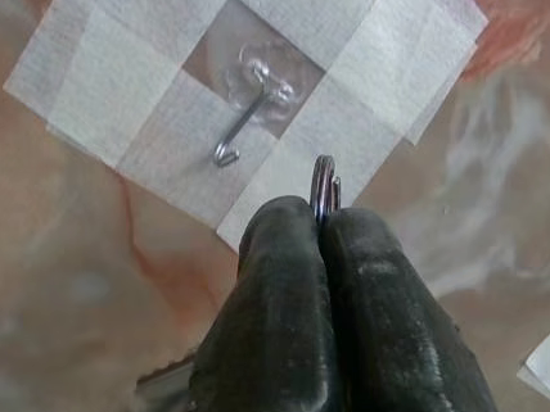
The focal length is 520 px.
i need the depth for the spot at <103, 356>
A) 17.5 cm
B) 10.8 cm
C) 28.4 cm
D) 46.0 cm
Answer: A) 17.5 cm
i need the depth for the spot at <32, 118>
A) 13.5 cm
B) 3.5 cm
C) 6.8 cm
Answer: A) 13.5 cm
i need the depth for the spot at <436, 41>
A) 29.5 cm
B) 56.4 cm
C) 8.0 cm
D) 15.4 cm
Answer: D) 15.4 cm
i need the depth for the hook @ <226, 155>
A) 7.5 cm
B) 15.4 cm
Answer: B) 15.4 cm
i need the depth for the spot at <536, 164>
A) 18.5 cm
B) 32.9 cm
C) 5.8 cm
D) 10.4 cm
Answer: A) 18.5 cm
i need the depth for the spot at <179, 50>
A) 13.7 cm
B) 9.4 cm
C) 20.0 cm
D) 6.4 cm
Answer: A) 13.7 cm
